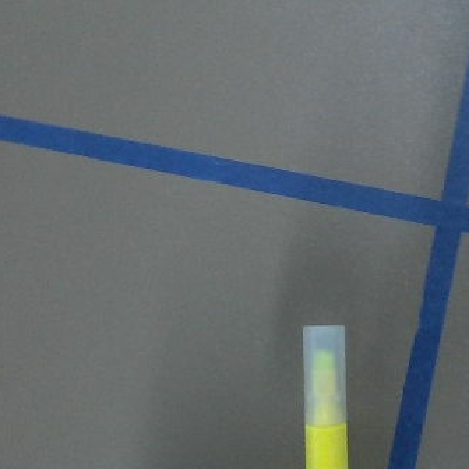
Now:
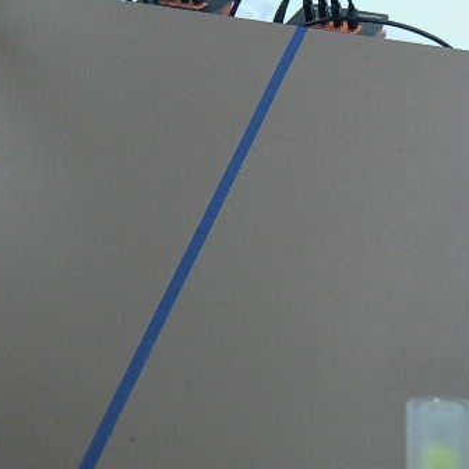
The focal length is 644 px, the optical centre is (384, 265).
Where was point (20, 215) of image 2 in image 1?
out of view
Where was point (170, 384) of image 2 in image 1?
out of view
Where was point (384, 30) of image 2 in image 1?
out of view
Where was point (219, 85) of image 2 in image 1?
out of view
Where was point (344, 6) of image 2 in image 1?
out of view
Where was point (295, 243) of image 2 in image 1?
out of view
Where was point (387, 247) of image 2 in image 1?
out of view
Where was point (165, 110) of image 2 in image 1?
out of view
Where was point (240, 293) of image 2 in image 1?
out of view
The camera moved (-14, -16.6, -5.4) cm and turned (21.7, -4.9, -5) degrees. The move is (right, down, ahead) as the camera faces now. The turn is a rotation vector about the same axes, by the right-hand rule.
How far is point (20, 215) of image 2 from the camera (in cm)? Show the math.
Match in image 1: out of view, so can't triangulate
Estimated depth ≈ 48.8 cm
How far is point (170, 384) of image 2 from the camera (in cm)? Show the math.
Match in image 1: out of view, so can't triangulate
Estimated depth ≈ 41.3 cm
